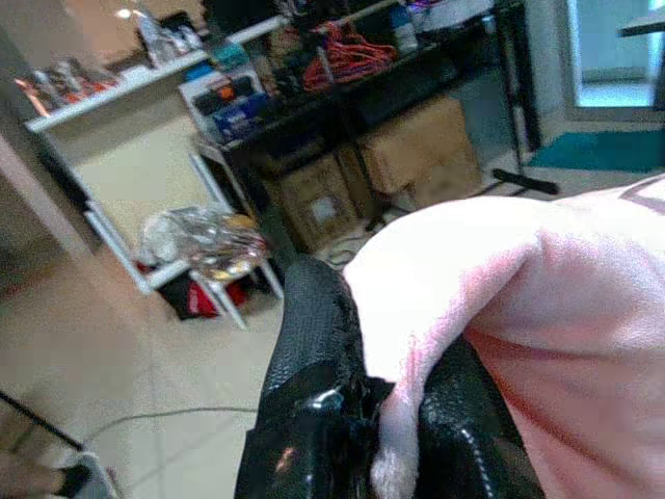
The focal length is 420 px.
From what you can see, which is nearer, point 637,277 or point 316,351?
point 316,351

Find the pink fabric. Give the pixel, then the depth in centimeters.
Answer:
(520, 303), 8.5 centimeters

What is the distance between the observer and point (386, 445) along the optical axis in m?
0.058

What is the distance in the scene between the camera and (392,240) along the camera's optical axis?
7.7 cm

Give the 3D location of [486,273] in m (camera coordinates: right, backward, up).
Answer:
(0.025, -0.069, -0.005)

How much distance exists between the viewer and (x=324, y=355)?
61mm

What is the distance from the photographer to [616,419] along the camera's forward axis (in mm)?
98

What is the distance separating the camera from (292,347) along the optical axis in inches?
2.54

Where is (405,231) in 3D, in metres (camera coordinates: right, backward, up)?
(0.013, -0.078, 0.003)

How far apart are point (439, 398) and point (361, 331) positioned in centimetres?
1.5

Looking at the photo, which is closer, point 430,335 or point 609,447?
point 430,335

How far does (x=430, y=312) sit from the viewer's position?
64 millimetres

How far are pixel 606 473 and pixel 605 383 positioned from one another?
2.4 cm

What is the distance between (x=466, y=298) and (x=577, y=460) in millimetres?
69

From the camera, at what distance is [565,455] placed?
0.104 meters

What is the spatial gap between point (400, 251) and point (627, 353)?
6.0 cm

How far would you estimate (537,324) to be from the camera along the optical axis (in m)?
0.091
